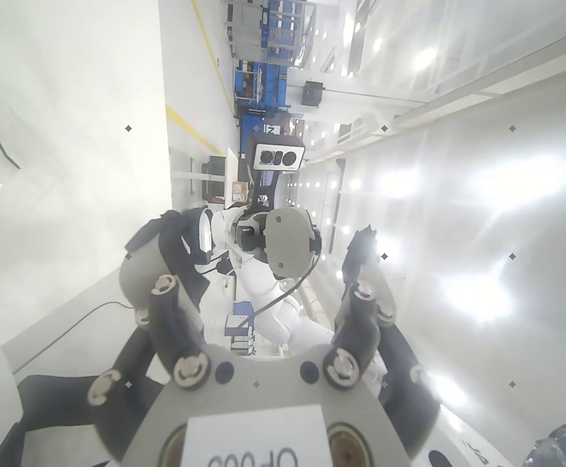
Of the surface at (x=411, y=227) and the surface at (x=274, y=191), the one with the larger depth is the surface at (x=411, y=227).
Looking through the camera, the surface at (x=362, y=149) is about 565 centimeters away.
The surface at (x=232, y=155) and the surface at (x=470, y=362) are 509 centimeters apart.
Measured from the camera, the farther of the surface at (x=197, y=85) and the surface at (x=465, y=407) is the surface at (x=465, y=407).
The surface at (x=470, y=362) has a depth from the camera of 340 centimeters.
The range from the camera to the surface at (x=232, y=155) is 210 centimeters.
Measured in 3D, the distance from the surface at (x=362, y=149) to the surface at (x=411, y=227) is 266 centimeters.
